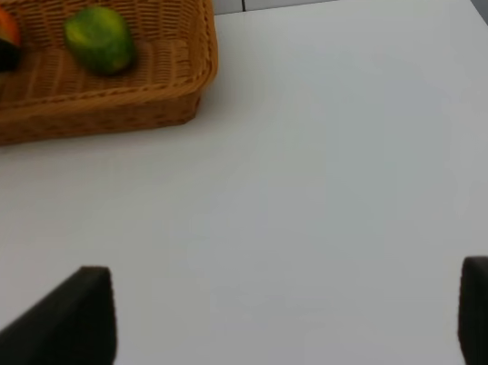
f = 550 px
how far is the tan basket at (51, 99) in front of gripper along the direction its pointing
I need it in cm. About 36.8 cm along the axis.
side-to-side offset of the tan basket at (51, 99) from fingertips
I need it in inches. Best guess: 7.6 in left.
